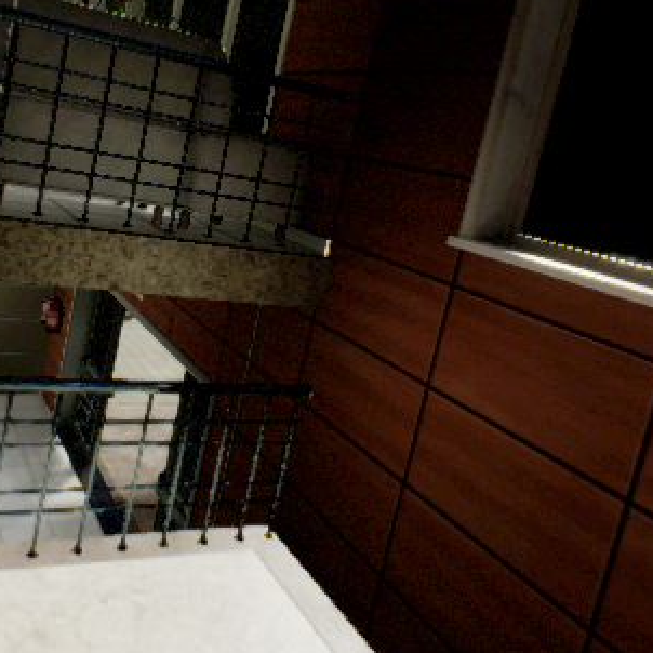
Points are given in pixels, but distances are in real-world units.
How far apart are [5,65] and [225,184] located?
1394 mm

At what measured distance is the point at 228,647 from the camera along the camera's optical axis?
3.48 metres

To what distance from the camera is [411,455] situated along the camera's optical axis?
3.62 m

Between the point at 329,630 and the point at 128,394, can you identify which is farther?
the point at 128,394

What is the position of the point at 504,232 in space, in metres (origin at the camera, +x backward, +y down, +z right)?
(-3.39, -0.46, 0.80)

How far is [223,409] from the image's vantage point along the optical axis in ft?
16.9

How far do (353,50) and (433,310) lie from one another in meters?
1.69

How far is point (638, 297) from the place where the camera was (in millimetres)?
2615

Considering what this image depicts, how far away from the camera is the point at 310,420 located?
14.1ft

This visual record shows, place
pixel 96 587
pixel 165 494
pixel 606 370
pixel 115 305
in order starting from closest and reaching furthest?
pixel 606 370, pixel 96 587, pixel 165 494, pixel 115 305

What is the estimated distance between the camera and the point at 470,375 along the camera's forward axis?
334cm

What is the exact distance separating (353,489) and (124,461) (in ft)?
17.3

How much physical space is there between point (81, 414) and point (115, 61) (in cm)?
629

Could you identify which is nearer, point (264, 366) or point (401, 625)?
point (401, 625)

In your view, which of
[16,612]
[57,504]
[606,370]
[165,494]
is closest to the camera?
[606,370]

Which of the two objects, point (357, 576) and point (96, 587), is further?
point (357, 576)

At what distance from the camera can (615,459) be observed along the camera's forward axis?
2809mm

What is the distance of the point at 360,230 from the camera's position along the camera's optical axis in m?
3.98

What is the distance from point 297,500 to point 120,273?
5.93 feet

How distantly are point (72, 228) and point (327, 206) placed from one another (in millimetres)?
1633

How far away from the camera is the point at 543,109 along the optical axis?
10.6ft

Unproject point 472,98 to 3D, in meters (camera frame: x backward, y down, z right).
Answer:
(-3.35, -1.10, 0.67)

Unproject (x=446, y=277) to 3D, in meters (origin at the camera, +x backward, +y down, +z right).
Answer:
(-3.46, -0.26, 0.54)
